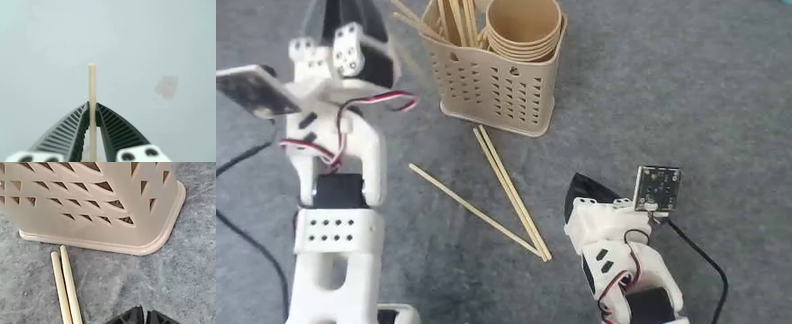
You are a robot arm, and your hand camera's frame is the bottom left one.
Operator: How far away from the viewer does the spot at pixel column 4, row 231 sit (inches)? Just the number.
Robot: 12.7
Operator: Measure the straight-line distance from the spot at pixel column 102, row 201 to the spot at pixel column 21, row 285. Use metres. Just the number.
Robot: 0.104
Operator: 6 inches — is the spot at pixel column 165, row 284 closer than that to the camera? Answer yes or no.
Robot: No.
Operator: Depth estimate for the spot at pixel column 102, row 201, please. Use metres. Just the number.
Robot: 0.210
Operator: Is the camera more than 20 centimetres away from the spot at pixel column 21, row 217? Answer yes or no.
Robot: Yes.
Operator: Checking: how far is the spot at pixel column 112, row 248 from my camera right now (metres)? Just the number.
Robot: 0.251
